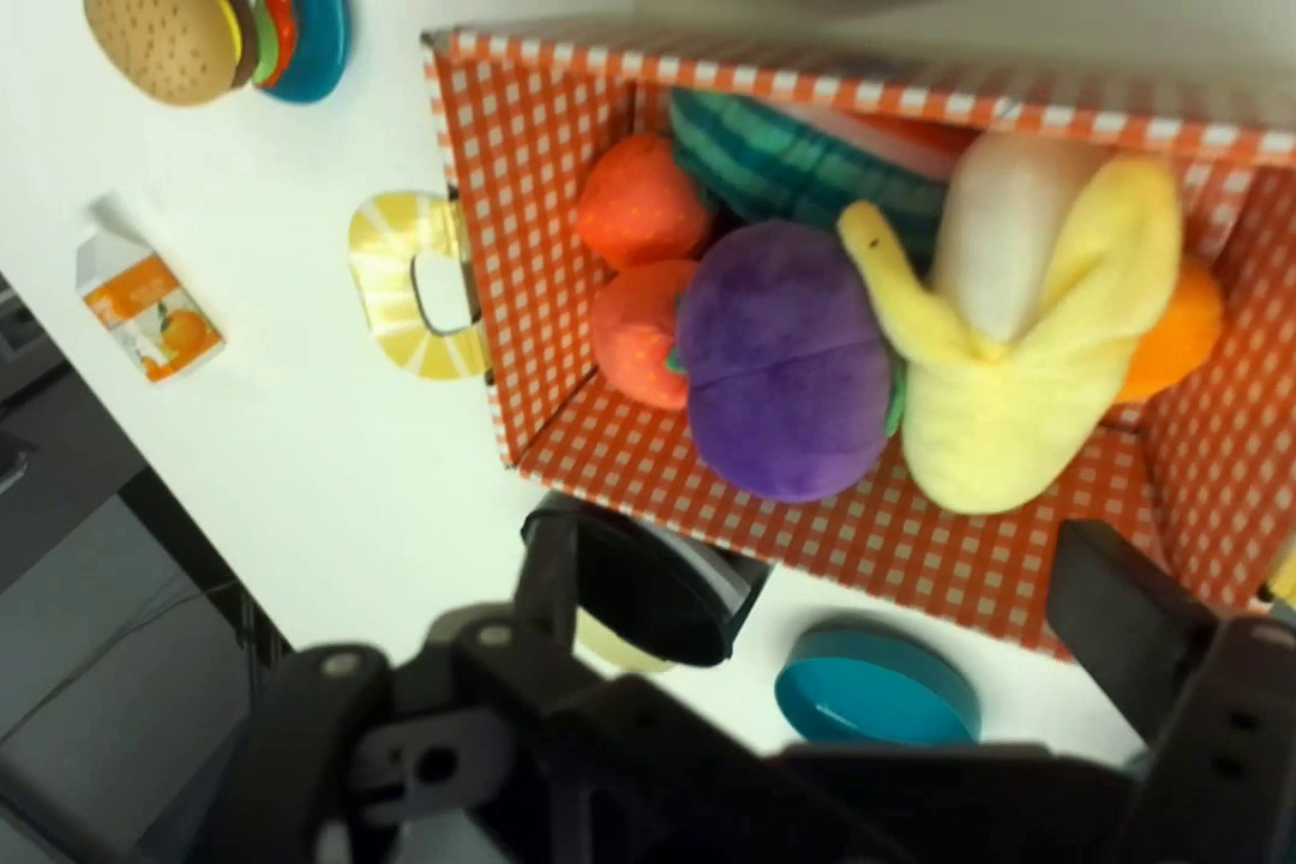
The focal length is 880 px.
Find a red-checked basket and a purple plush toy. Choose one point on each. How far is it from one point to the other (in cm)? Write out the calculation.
Red-checked basket: at (539, 228), depth ≈ 32.8 cm
Purple plush toy: at (790, 361), depth ≈ 25.0 cm
Offset across the image ≈ 9.8 cm
Depth offset = 32.8 - 25.0 = 7.8 cm
Straight-line distance = sqrt(offset across the image^2 + depth offset^2) = sqrt(9.8^2 + 7.8^2) = 12.5 cm
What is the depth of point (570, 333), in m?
0.371
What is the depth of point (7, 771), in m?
2.421
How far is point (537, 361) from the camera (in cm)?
36.0
